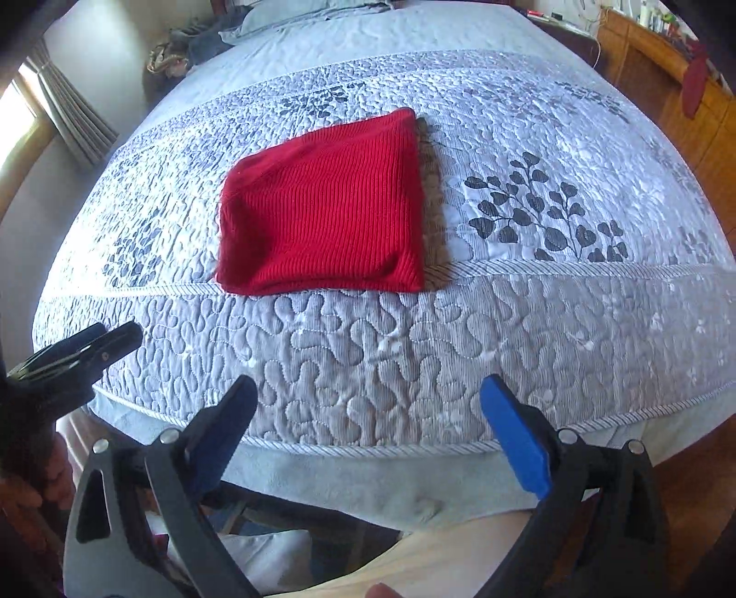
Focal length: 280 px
> Which of these is closer to the viewer: point (301, 127) or the folded red knit @ (321, 207)?
A. the folded red knit @ (321, 207)
B. point (301, 127)
A.
> Distance of point (468, 160) from the lens?
A. 195 mm
B. 292 mm
C. 437 mm
B.
> Measure how far the folded red knit @ (321, 207) and point (478, 398) are from each other.
A. 437 mm
B. 116 mm
C. 846 mm
D. 225 mm
D.
> Give the 3D distance separating point (489, 112) and point (301, 127).
A. 99 mm
B. 318 mm
C. 177 mm
B.
> Looking at this photo, is point (342, 94) or point (478, 398) farther from where the picture was taken?
A. point (478, 398)
B. point (342, 94)
B.
> For this image, is the camera closer to point (148, 395) or not, when compared with point (489, 112)?
A. Yes
B. No
A.
> Camera distance of point (333, 492)?
A. 404 mm
B. 787 mm
C. 207 mm
D. 106 mm
C.
